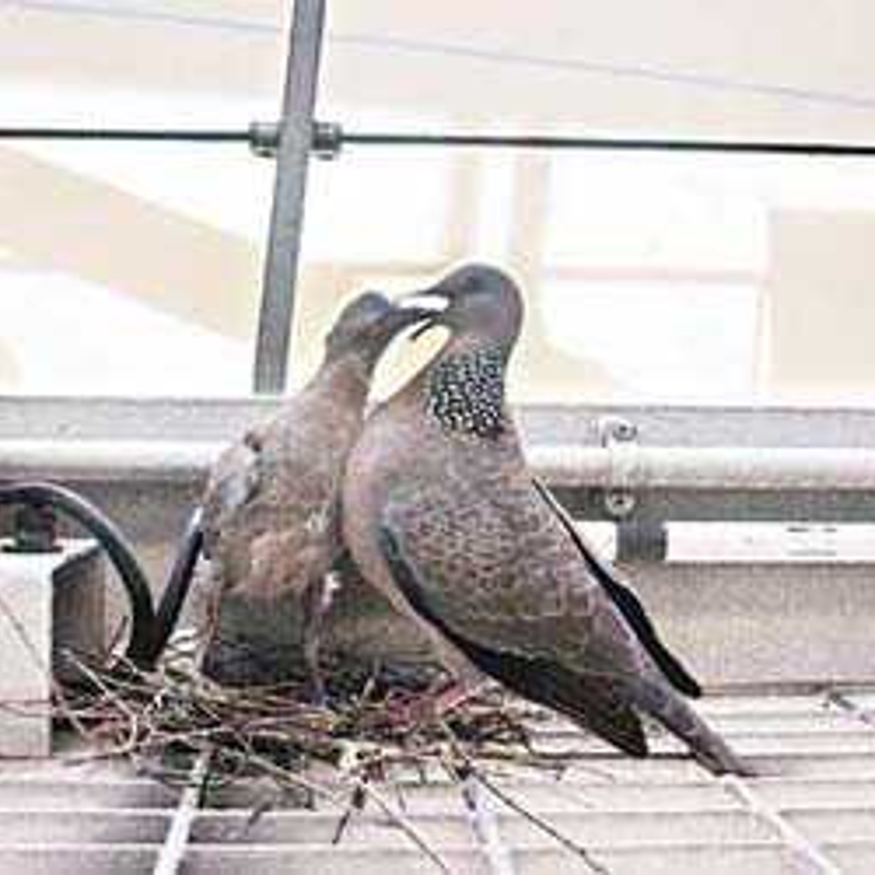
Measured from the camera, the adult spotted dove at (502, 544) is 35.4 inches away.
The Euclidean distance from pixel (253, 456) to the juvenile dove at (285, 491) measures 1.1 inches.
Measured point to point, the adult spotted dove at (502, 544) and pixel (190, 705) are 6.5 inches apart.
